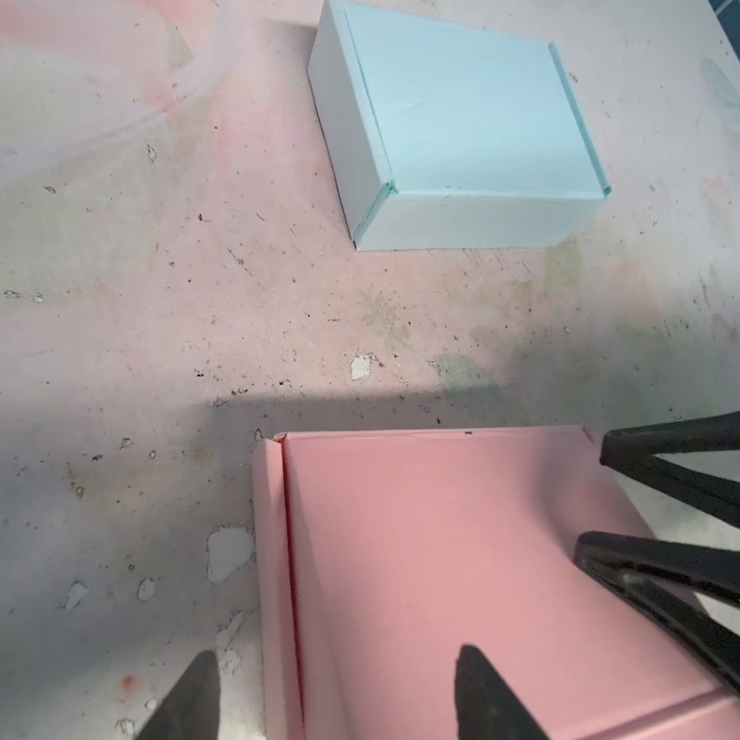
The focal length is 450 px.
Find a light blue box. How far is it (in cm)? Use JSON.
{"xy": [465, 161], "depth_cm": 22.5}
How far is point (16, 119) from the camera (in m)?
0.20
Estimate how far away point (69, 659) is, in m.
0.16
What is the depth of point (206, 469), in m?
0.19
